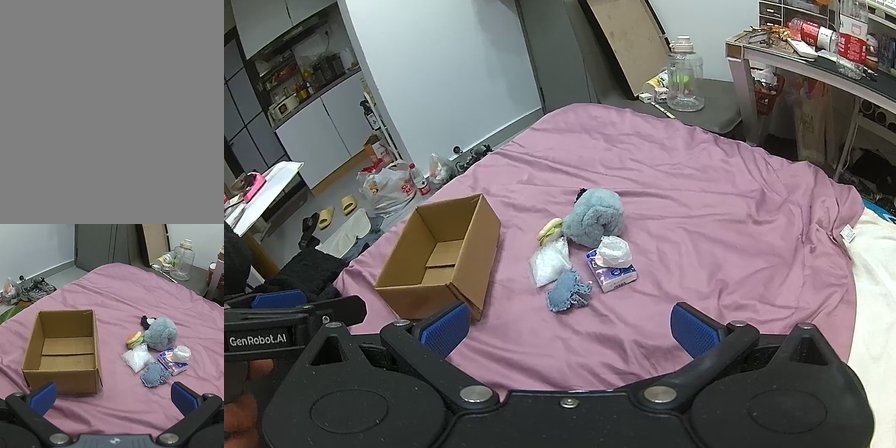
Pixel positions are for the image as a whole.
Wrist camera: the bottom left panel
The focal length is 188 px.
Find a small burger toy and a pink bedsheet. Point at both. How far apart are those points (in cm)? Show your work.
Small burger toy: pixel (135, 339), depth ~ 48.0 cm
Pink bedsheet: pixel (141, 297), depth ~ 70.2 cm
Gap in the image plane ~ 16.9 cm
Depth gap = 70.2 - 48.0 = 22.2 cm
Distance = sqrt(gap in the image plane**2 + depth gap**2) = sqrt(16.9**2 + 22.2**2) = 27.9 cm
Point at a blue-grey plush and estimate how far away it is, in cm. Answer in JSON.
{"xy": [162, 333], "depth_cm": 46.6}
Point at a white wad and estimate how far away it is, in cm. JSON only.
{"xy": [181, 353], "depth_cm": 42.4}
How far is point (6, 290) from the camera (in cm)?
126.8
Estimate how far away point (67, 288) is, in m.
0.711
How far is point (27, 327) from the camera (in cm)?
54.3
